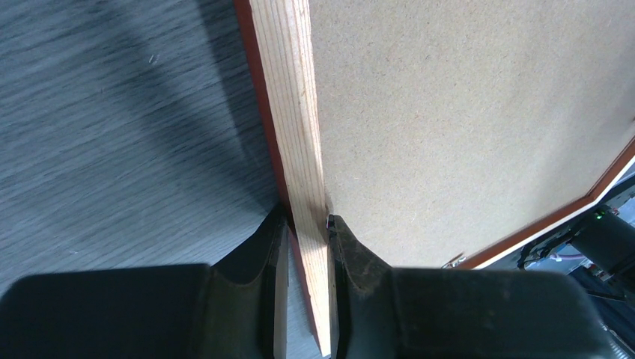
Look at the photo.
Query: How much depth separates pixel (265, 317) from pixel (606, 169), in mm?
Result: 219 mm
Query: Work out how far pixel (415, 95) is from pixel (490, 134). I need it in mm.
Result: 70 mm
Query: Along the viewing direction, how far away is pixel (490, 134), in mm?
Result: 173 mm
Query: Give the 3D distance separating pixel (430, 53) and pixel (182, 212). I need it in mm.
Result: 111 mm
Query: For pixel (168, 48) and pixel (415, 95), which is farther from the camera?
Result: pixel (415, 95)
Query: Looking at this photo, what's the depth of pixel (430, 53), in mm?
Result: 119 mm
